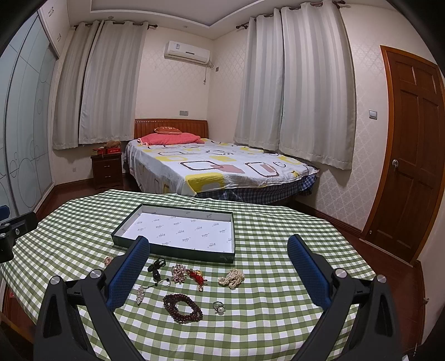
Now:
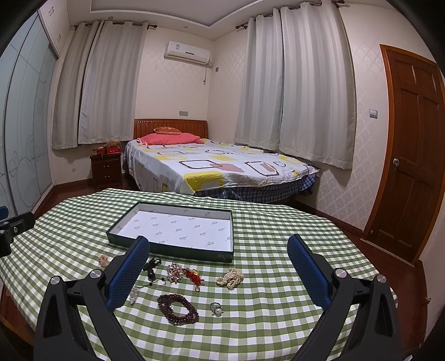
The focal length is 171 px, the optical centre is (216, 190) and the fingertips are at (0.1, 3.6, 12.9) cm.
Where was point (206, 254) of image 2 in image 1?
[208, 255]
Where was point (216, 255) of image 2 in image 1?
[218, 256]
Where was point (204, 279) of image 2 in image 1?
[207, 280]
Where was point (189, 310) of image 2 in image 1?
[193, 308]
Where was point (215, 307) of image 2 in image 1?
[217, 306]
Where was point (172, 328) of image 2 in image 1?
[177, 326]
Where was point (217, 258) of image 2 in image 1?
[219, 259]
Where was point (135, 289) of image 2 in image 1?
[141, 289]
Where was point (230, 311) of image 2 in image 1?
[231, 309]
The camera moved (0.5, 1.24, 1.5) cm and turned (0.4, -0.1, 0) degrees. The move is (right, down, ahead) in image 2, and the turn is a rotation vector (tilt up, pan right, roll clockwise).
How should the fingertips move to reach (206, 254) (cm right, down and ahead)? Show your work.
Same point in image 1: (208, 255)
Lens distortion: small
Corrected for the turn = (208, 255) rotated by (-0.4, 0.1, 0) degrees = (208, 256)
Disparity in x = 208 - 206 = 2 px, too small to triangulate
Depth by eye ≈ 36.5 cm
Right of the camera ≈ -2.2 cm
Down from the camera ≈ 14.4 cm
From the fingertips = (right, down, depth) - fingertips = (-2.2, 14.4, 36.5) - (0.1, 3.6, 12.9) = (-2.3, 10.8, 23.6) cm
If I closed now, would that point be between the fingertips? no
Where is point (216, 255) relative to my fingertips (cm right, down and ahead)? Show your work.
Same point in image 1: (218, 256)
Lens distortion: small
Corrected for the turn = (218, 256) rotated by (-0.4, 0.1, 0) degrees = (218, 257)
Disparity in x = 218 - 216 = 2 px, too small to triangulate
Depth by eye ≈ 36.3 cm
Right of the camera ≈ 0.0 cm
Down from the camera ≈ 14.5 cm
From the fingertips = (right, down, depth) - fingertips = (0.0, 14.5, 36.3) - (0.1, 3.6, 12.9) = (-0.1, 10.9, 23.4) cm
If I closed now, would that point be between the fingertips? no
